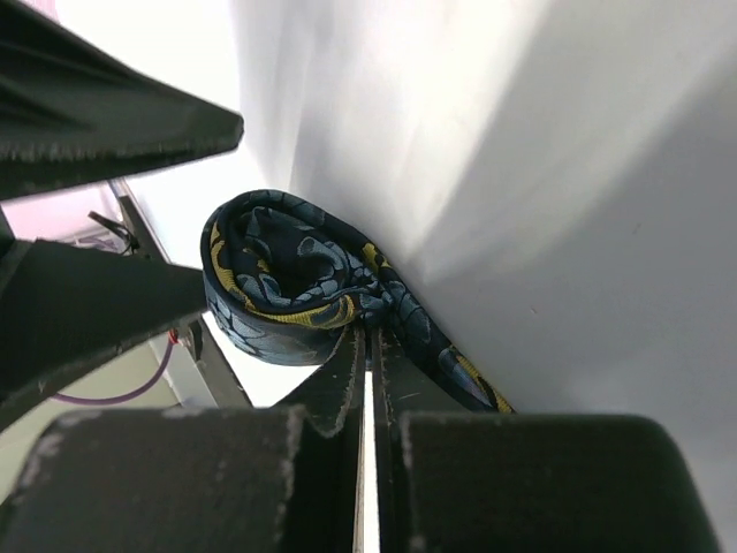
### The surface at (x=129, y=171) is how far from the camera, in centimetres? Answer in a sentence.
From the lens, the surface at (x=129, y=171) is about 11.5 cm away.

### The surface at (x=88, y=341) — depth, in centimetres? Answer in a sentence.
Measured from the camera, the surface at (x=88, y=341) is 16.0 cm away.

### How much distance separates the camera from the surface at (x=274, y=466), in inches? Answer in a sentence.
The estimated depth of the surface at (x=274, y=466) from the camera is 1.3 in.

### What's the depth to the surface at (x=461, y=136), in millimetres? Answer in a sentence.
In camera coordinates, the surface at (x=461, y=136) has a depth of 116 mm.

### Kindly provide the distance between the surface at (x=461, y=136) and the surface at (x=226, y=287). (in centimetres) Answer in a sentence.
The 3D distance between the surface at (x=461, y=136) and the surface at (x=226, y=287) comes to 8.0 cm.

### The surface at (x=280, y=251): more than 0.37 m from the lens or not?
no

